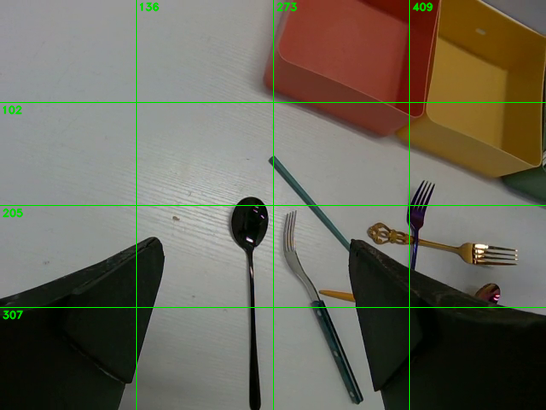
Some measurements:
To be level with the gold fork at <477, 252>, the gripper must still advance 15cm.
